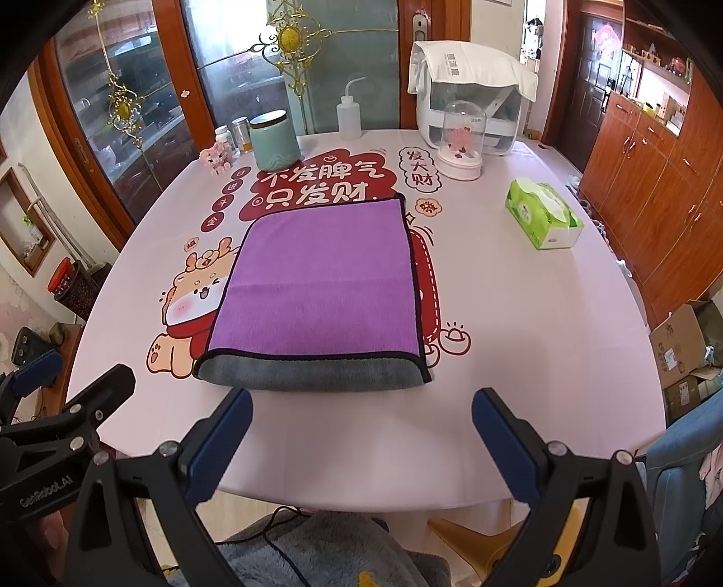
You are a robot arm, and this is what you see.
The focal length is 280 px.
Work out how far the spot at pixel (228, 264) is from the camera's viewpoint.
43.3 centimeters
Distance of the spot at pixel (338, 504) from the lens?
24.2 centimeters
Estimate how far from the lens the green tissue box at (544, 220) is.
37.2 centimeters
